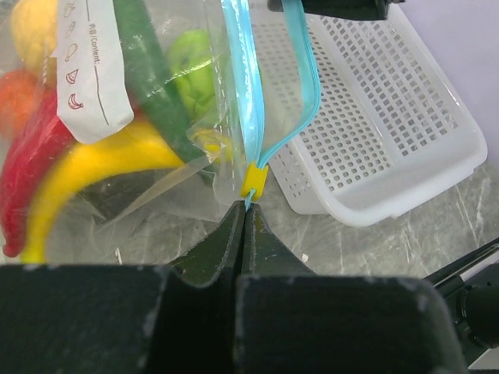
Which of the orange tomato and the bag at pixel 132,107 sits nearer to my fingertips?
the bag
